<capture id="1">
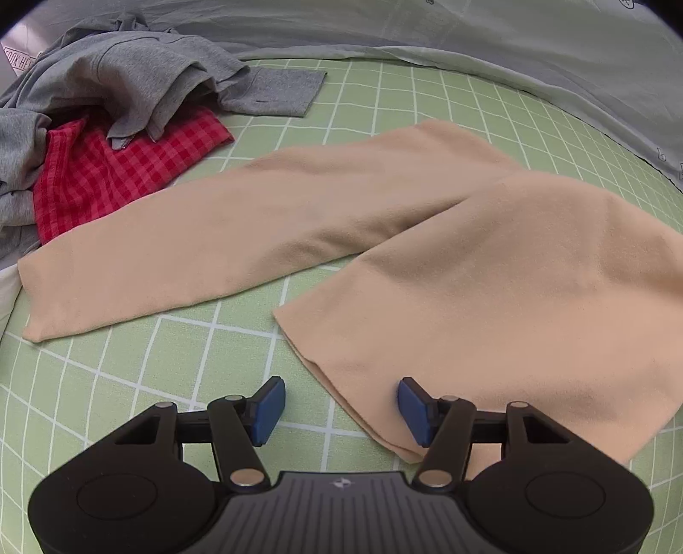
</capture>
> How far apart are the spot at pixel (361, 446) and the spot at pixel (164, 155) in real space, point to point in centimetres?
25.0 cm
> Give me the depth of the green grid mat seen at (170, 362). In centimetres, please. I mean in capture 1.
15.8 cm
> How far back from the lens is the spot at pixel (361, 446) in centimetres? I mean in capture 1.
14.2 cm
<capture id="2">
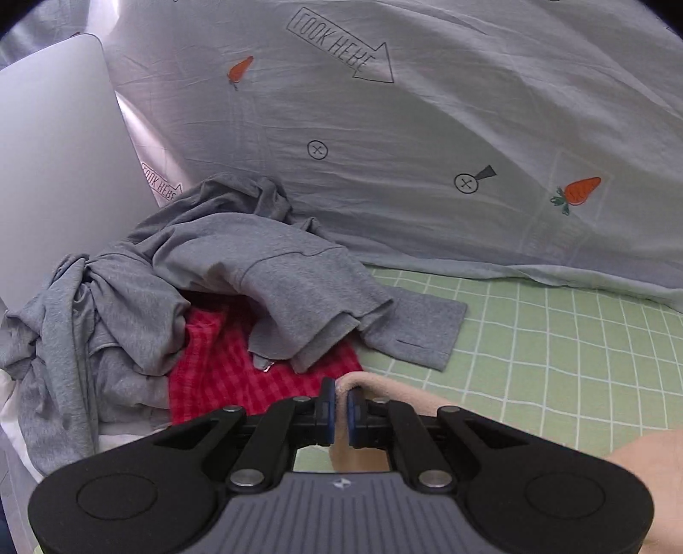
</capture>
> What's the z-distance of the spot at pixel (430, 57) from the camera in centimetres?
23.4 cm
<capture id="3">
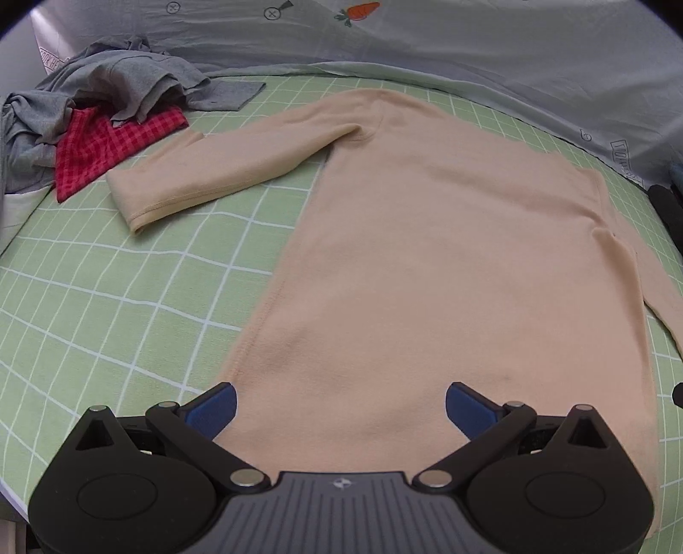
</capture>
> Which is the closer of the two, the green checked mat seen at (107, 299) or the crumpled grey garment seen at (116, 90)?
The green checked mat
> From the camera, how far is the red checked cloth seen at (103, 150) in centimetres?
29.8 cm
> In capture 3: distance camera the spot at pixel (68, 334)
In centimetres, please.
18.3 cm
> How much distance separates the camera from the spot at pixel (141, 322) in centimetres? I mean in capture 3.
19.2 cm
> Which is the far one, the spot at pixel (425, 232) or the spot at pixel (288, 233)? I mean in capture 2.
The spot at pixel (425, 232)
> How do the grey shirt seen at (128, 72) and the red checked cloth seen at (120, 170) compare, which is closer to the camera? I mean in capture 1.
The grey shirt
